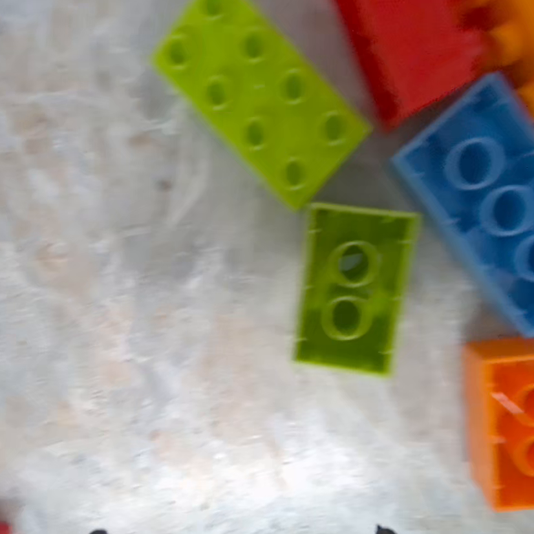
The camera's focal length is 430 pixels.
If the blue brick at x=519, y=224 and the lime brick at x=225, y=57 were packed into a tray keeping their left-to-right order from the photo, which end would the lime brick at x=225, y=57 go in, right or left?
left
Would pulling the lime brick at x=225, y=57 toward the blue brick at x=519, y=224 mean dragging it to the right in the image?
yes
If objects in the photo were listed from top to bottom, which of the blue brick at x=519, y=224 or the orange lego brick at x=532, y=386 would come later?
the orange lego brick
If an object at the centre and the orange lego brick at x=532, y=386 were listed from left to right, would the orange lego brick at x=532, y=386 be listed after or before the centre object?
after
